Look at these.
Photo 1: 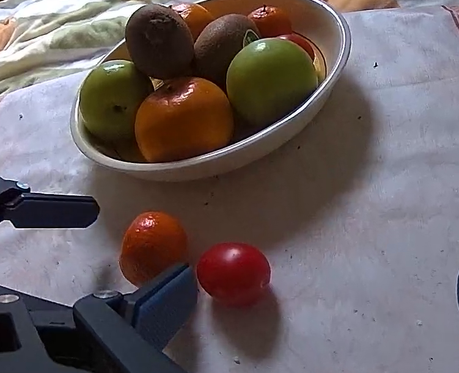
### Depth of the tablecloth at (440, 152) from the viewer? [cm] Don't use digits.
Twenty-three centimetres.

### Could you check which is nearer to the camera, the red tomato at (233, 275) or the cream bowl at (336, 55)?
The red tomato.

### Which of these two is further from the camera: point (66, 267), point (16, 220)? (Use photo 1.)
Point (66, 267).

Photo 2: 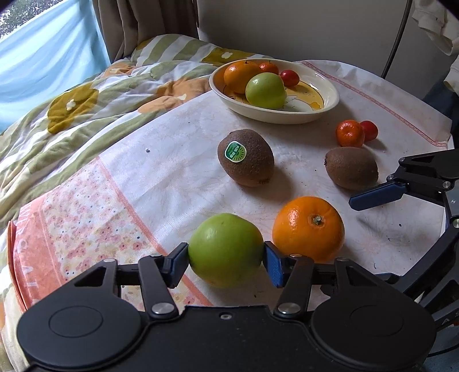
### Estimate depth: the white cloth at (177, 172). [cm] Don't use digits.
Twenty-three centimetres.

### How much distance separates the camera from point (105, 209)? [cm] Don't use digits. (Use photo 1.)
Twenty-eight centimetres.

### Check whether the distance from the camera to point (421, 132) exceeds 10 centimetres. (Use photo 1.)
Yes.

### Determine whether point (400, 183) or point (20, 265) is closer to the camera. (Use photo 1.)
Point (400, 183).

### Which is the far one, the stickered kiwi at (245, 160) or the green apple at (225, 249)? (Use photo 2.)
The stickered kiwi.

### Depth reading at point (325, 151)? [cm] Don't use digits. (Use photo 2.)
Twenty-four centimetres.

